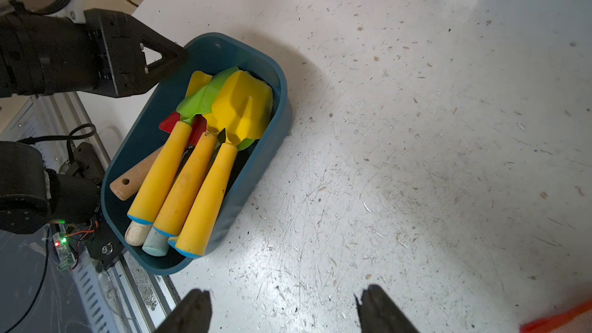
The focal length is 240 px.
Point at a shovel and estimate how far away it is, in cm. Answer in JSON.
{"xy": [218, 174], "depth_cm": 24.2}
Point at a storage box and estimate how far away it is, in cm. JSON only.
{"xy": [265, 65], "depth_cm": 26.0}
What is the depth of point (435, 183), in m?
0.235
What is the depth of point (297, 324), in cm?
24.9
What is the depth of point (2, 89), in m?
0.184
